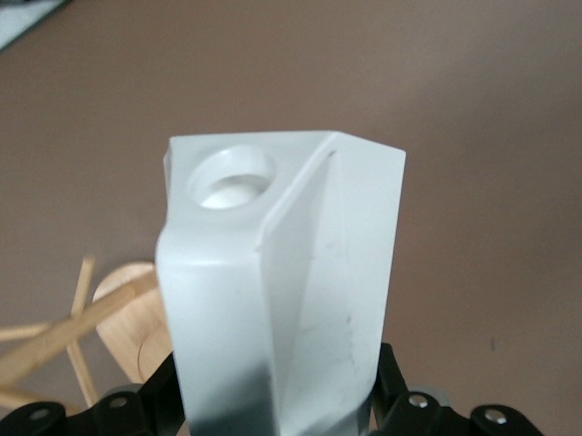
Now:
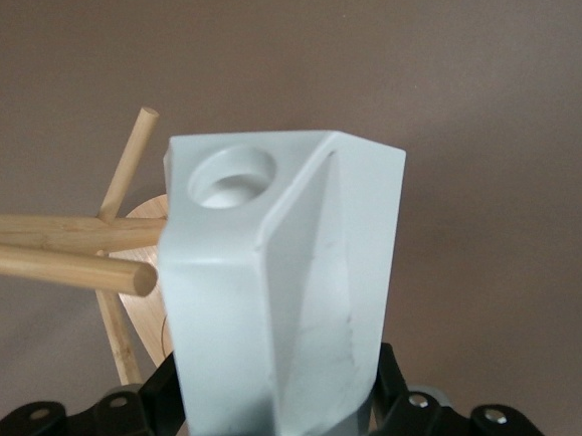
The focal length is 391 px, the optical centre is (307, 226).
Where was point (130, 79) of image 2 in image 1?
[87, 180]
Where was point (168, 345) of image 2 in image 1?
[145, 370]
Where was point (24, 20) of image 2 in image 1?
[1, 144]
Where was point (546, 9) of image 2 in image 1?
[407, 85]
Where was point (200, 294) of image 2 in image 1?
moved
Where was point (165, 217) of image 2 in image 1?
[128, 282]
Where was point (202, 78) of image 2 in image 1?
[141, 173]
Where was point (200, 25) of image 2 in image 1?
[134, 132]
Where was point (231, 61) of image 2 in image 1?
[161, 157]
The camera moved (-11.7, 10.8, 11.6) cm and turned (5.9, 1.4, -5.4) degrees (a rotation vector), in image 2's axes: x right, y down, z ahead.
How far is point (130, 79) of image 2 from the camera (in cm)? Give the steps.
In image 1: (87, 180)
Lens distortion: small
Without the rotation = (87, 180) rotated by (-5.9, -1.4, 5.4) degrees = (80, 199)
Shift in y = 199 - 79 = 120 px
Pixels from centre = 199 - 226 = -27 px
Depth = (focal length * move down - pixels from centre * move ahead) / shift = (391 * 10.8 - (-27) * 11.6) / 120 = (4222.8 - (-313.2)) / 120 = 4536 / 120 = 37.8 cm
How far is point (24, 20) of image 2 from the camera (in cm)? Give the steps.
In image 1: (1, 144)
Lens distortion: small
Without the rotation = (1, 144) rotated by (-5.9, -1.4, 5.4) degrees = (-1, 155)
Shift in y = 155 - 20 = 135 px
Pixels from centre = 155 - 226 = -71 px
Depth = (focal length * move down - pixels from centre * move ahead) / shift = (391 * 10.8 - (-71) * 11.6) / 135 = (4222.8 - (-823.6)) / 135 = 5046.4 / 135 = 37.4 cm
